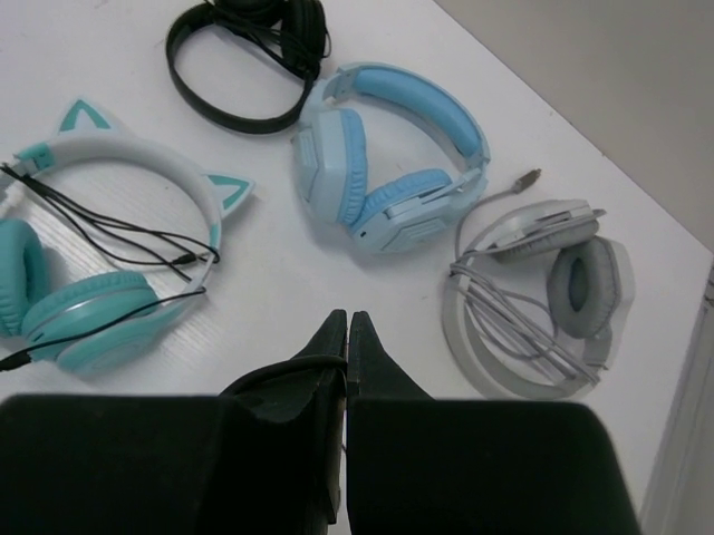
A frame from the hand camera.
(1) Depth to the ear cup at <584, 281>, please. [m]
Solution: 0.473 meters
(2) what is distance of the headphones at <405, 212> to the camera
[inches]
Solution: 15.1 inches
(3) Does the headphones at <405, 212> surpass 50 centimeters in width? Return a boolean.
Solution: false
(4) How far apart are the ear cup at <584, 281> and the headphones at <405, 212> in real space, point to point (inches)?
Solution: 9.1 inches
